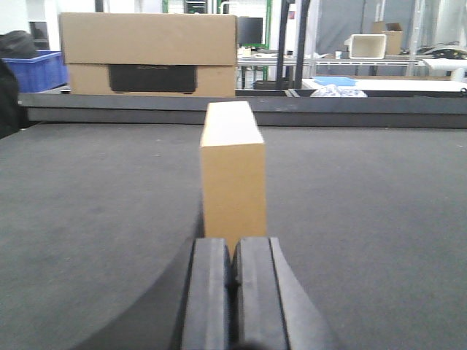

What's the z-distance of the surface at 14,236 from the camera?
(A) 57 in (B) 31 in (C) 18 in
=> (C) 18 in
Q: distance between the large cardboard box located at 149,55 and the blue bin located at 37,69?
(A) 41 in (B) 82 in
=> (A) 41 in
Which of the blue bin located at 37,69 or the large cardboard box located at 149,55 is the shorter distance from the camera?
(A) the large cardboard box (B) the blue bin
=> (A) the large cardboard box
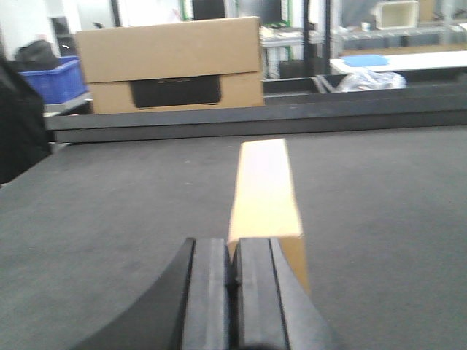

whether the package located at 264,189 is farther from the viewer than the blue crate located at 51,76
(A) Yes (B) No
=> (B) No
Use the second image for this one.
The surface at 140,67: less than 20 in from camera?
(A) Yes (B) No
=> (B) No
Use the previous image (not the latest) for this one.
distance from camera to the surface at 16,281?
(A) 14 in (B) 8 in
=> (A) 14 in
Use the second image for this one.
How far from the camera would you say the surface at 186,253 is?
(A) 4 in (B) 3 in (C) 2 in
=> (A) 4 in
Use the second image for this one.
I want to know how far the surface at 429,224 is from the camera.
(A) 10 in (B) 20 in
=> (B) 20 in
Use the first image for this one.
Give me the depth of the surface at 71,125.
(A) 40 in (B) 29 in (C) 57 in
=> (A) 40 in
